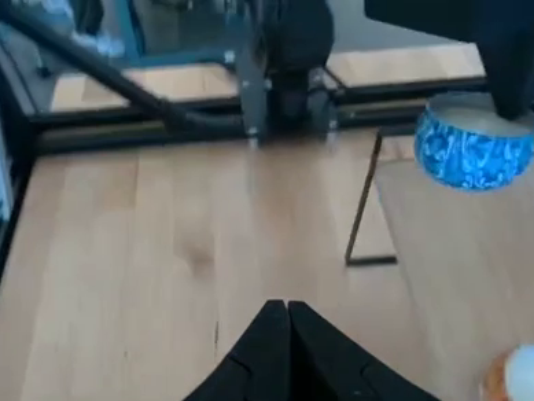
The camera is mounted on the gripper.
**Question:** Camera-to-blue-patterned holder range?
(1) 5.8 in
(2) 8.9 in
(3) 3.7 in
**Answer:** 2

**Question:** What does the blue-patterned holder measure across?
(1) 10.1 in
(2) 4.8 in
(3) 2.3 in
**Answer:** 3

